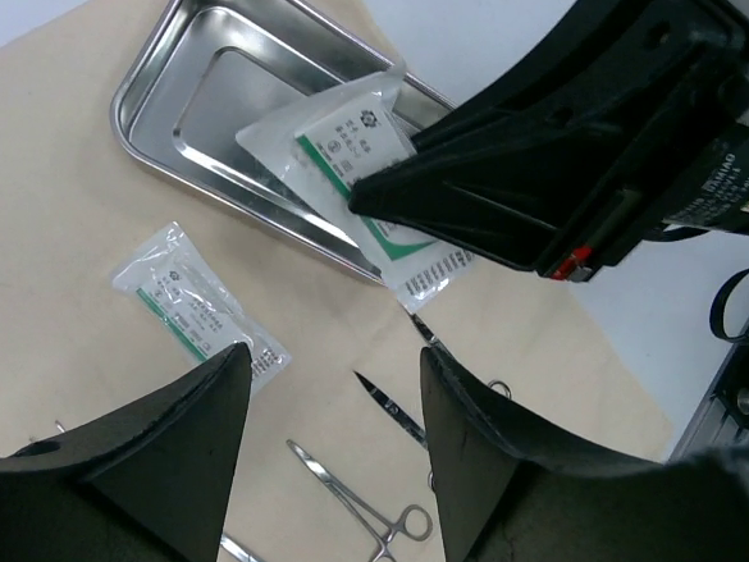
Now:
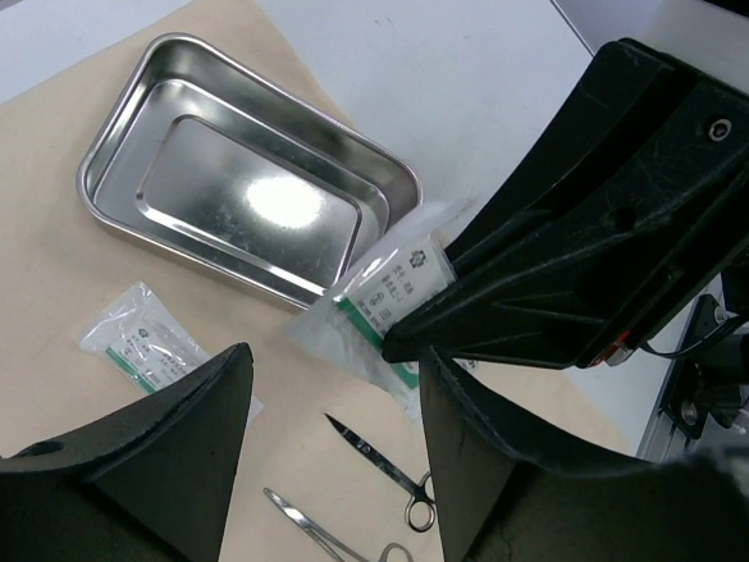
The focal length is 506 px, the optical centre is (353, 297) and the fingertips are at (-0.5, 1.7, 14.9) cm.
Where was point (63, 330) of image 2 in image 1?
[95, 267]
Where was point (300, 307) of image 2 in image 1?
[334, 259]
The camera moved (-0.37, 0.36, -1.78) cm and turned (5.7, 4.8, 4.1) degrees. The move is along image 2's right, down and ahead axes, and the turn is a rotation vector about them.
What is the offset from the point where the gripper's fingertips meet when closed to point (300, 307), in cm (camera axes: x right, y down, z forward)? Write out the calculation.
In image 1: (334, 259)
Lens distortion: small
Corrected for the turn = (334, 259) rotated by (-5.7, -4.8, -4.1) degrees = (291, 312)
Disparity in x = 291 - 300 = -9 px, too small to triangulate
Depth by eye ≈ 37.5 cm
Right of the camera = (x - centre x) * depth / focal length = (300 - 353) * 37.5 / 506 = -3.9 cm
Down from the camera = (y - centre y) * depth / focal length = (307 - 297) * 37.5 / 506 = 0.7 cm
From the fingertips = (right, down, depth) - fingertips = (-3.9, 0.7, 37.5) - (-0.5, 1.7, 14.9) = (-3.4, -1.0, 22.6) cm
Would the fingertips close on that exact spot? no
